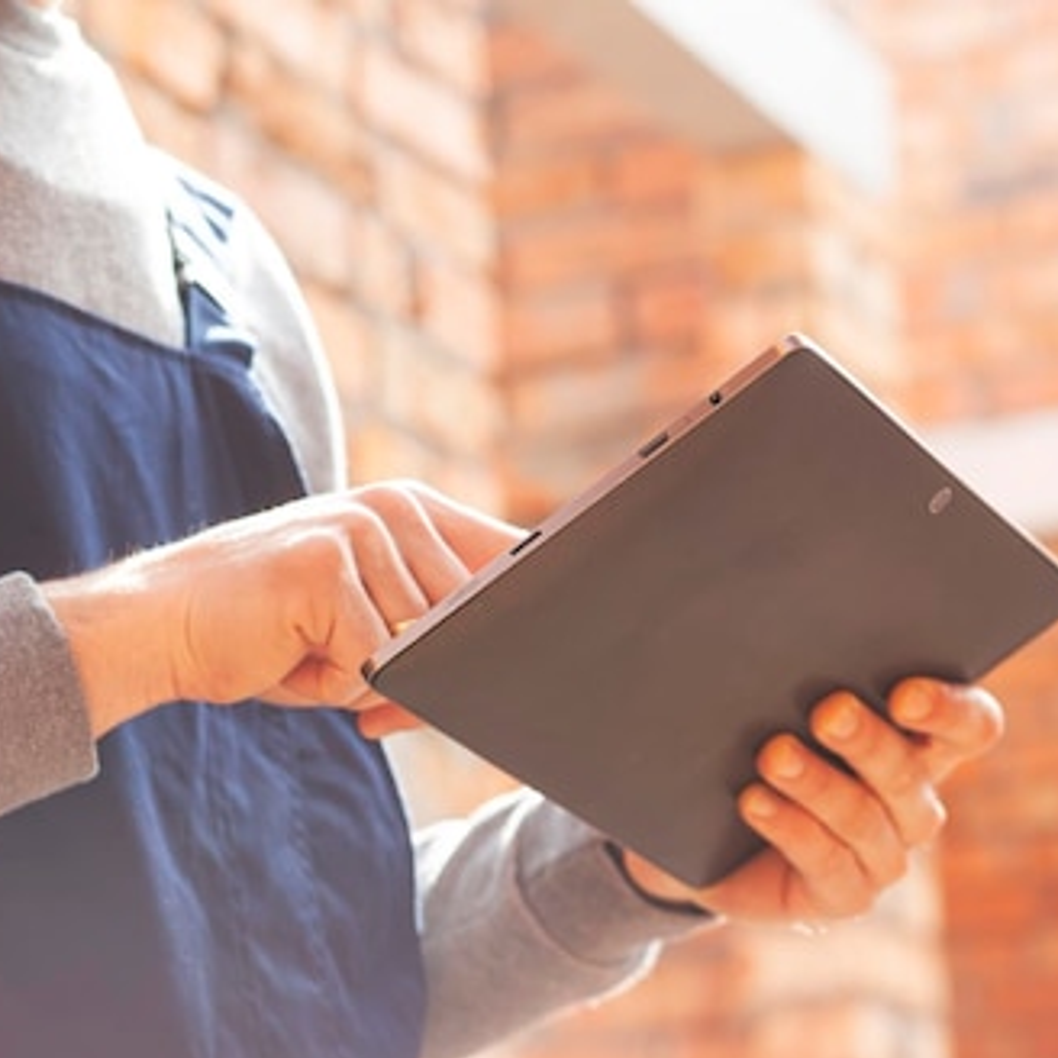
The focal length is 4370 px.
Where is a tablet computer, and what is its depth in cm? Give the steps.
Position in the image: (720, 608)
Edges: (443, 730), (978, 498)
Span in pixels = sqrt((978 - 443)^2 + (730 - 498)^2) = 583 px
Physical span ≈ 24.3 cm
Distance from the camera = focal length * physical span / span in pixels = 4370 * 24.3 / 583 = 182.1 cm
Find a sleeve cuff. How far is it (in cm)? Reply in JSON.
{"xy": [1, 698], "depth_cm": 166.1}
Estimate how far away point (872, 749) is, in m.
1.92
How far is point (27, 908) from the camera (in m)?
1.76
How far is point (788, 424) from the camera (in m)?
1.76
